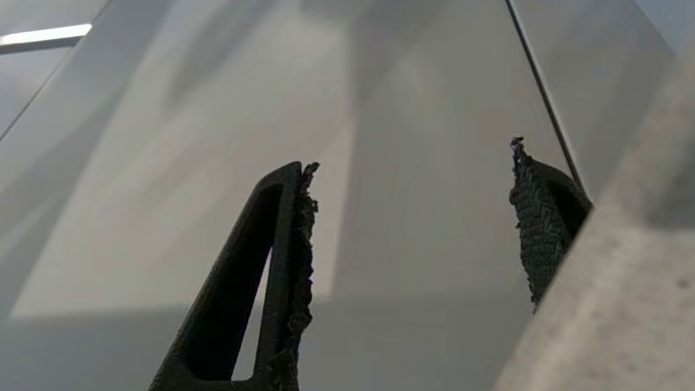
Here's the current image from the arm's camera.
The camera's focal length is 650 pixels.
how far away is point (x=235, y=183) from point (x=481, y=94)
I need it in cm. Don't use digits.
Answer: fourteen centimetres
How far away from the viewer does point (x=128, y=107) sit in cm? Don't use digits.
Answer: thirty-eight centimetres
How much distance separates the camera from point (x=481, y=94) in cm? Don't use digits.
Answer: thirty-four centimetres
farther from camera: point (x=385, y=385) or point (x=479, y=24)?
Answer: point (x=479, y=24)
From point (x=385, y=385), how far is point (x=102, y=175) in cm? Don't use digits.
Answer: nineteen centimetres
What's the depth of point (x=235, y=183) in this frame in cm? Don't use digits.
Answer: thirty-one centimetres
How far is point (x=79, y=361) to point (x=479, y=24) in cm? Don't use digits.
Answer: thirty centimetres
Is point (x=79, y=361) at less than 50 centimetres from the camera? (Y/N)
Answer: Y
